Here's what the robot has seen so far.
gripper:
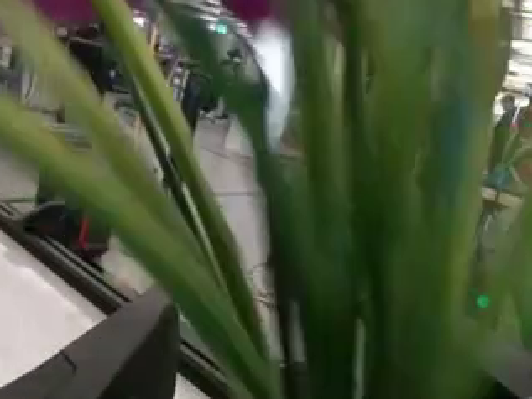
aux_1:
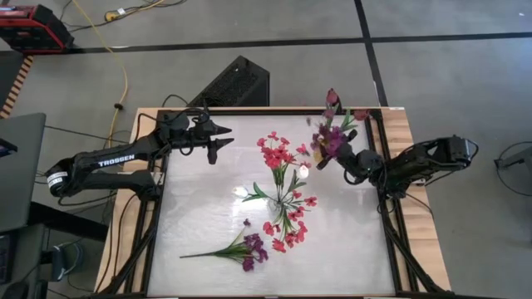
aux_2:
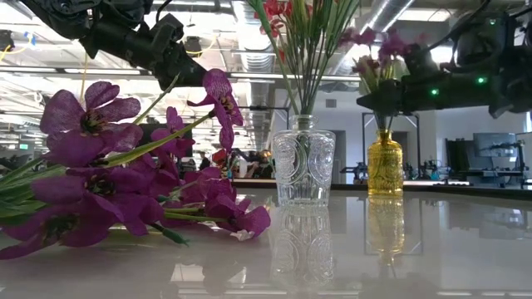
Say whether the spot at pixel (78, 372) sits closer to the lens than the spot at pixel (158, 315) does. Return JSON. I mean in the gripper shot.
{"value": true}

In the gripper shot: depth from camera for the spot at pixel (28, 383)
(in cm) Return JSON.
{"value_cm": 6.3}

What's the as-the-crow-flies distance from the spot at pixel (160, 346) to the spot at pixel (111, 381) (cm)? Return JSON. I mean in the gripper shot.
{"value_cm": 2.2}

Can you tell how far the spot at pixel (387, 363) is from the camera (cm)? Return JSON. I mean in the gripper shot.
{"value_cm": 8.6}

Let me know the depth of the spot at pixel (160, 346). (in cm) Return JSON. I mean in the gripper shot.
{"value_cm": 8.7}

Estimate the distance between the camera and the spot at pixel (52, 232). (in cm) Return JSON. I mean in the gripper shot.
{"value_cm": 57.6}

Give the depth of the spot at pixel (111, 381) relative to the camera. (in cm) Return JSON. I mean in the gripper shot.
{"value_cm": 6.5}

